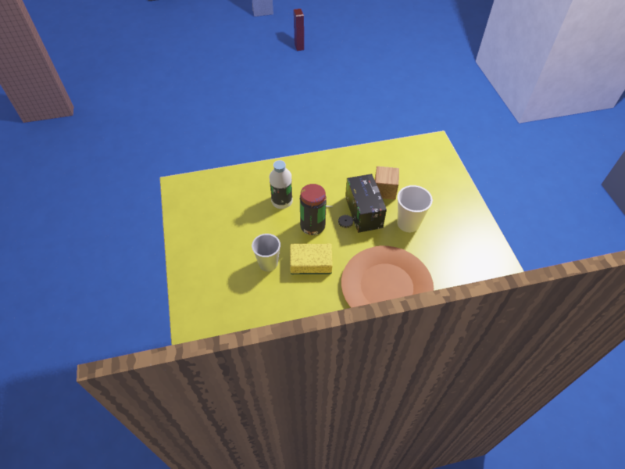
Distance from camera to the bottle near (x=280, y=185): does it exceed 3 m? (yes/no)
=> no
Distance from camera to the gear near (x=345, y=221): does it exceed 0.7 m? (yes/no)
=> yes
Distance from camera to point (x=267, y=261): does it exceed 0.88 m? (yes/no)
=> yes
